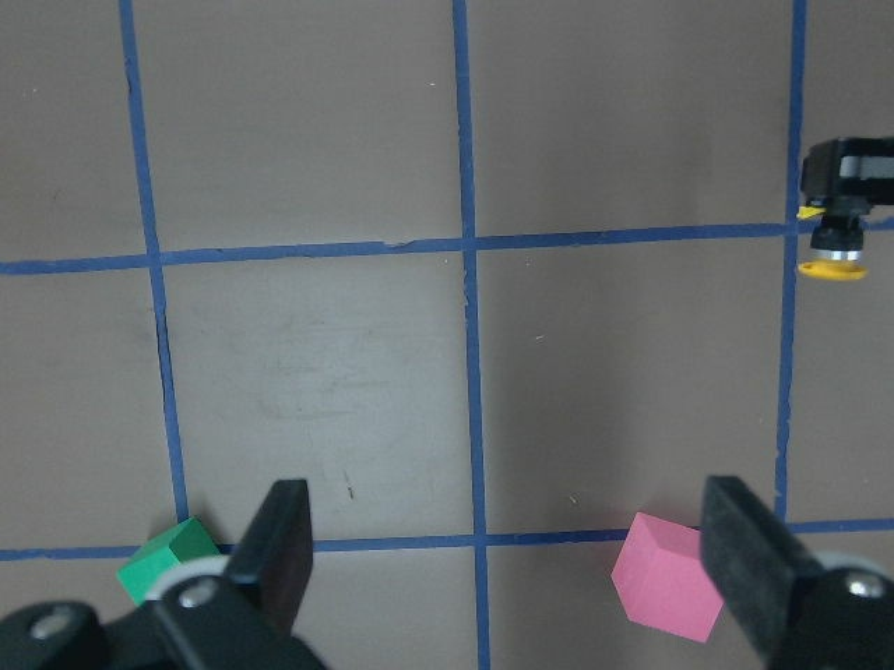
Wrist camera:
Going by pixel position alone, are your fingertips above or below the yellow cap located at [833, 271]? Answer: Below
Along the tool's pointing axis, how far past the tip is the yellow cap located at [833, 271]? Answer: 0.214 m
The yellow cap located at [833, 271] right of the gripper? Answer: Yes
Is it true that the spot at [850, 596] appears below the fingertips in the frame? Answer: Yes
